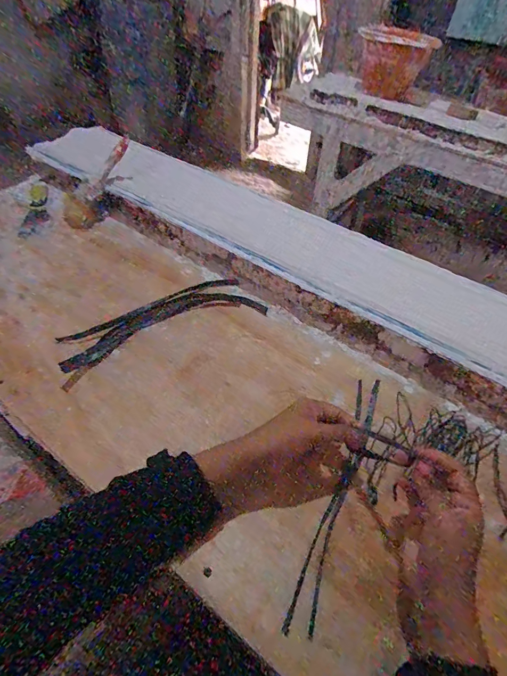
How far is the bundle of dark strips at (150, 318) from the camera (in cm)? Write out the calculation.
Edge pixels: (61, 386), (267, 307)
Real span ≈ 33.3 cm
Span in the image = √((267 - 61)² + (386 - 307)²) = 221 px
Focal length ≈ 370 px
Distance = focal length × real span / span in the image = 370 × 33.3 / 221 = 55.8 cm
